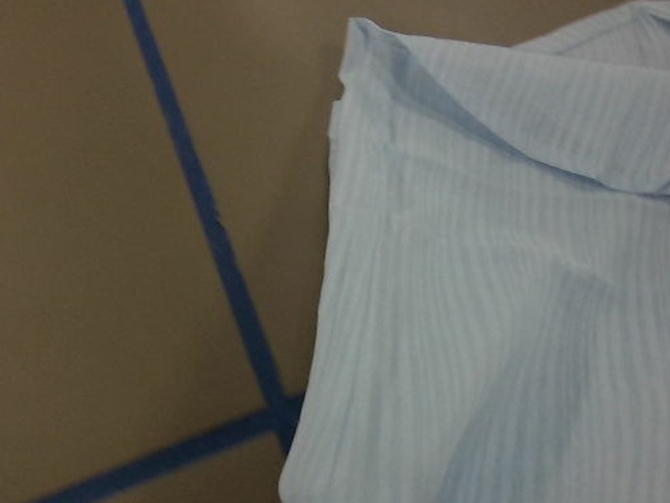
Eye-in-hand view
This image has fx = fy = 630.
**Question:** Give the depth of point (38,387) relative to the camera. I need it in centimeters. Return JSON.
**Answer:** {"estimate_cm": 25}

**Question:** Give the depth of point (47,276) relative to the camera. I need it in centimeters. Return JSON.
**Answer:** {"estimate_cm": 27}

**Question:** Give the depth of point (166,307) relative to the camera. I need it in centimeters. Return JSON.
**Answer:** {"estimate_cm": 26}

